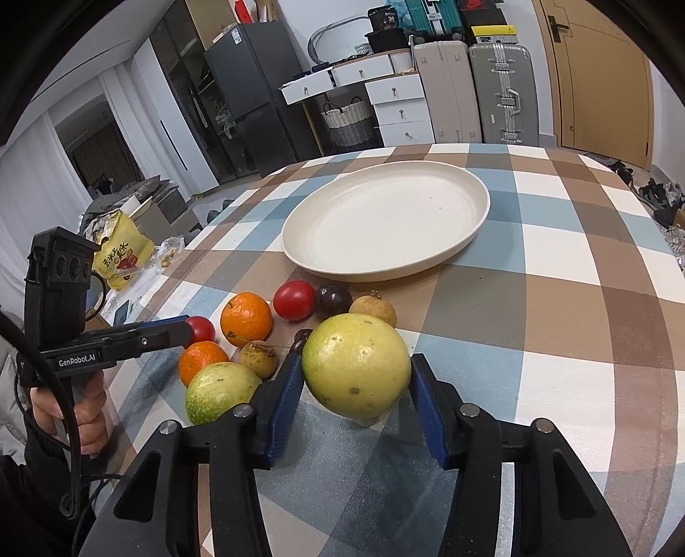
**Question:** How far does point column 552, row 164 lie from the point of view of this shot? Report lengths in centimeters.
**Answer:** It's roughly 27.9 cm from the lens.

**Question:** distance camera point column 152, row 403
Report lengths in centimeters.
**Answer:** Depth: 20.5 cm.

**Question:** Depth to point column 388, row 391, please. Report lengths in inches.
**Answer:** 4.0 in from the camera.

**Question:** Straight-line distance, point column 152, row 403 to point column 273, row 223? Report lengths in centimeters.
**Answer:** About 29.2 cm, straight-line.

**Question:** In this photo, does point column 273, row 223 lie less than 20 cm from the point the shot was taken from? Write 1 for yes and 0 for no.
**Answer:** 0

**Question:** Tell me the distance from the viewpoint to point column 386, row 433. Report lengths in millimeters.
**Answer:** The camera is 136 mm from point column 386, row 433.

